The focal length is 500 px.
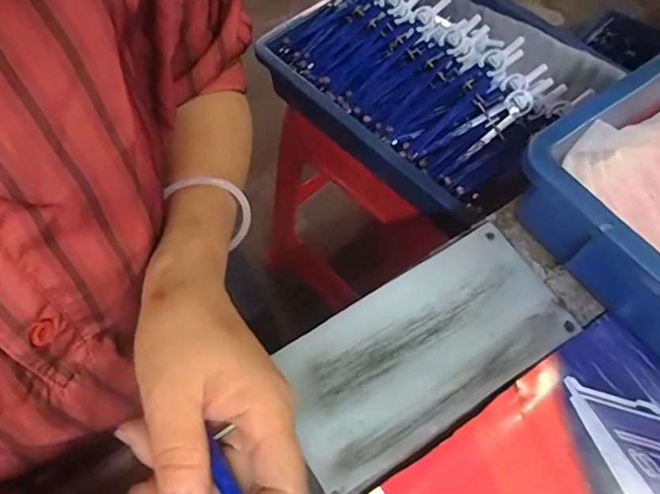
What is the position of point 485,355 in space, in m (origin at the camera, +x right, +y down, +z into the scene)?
(0.098, 0.069, 0.322)

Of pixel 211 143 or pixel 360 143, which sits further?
pixel 360 143

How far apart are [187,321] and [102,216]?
62 millimetres

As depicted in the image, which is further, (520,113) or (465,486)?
(520,113)

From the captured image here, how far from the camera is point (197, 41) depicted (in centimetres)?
30.5

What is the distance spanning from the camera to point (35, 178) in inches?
7.54

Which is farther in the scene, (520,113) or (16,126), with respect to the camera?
(520,113)

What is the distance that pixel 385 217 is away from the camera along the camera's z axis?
2.146 feet

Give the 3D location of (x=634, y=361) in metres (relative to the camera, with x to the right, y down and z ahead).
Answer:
(0.196, 0.074, 0.334)

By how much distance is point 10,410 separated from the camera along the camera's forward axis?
22.9 centimetres

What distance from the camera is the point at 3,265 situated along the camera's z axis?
203 mm

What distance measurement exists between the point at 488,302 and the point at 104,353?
0.241 m

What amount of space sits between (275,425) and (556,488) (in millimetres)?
188

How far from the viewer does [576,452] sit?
0.308 m

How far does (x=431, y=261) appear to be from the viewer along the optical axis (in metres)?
0.348

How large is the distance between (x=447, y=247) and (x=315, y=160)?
1.225 feet

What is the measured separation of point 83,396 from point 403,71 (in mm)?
463

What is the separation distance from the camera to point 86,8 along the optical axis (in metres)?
0.186

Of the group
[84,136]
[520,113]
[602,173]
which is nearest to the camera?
[84,136]

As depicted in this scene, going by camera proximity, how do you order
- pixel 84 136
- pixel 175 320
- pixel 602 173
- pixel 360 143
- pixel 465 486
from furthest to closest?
pixel 360 143 → pixel 602 173 → pixel 465 486 → pixel 175 320 → pixel 84 136

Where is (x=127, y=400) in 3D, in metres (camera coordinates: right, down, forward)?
(-0.117, 0.088, 0.282)

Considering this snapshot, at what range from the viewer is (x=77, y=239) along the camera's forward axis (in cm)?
22.4

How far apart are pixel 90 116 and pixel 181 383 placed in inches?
4.60
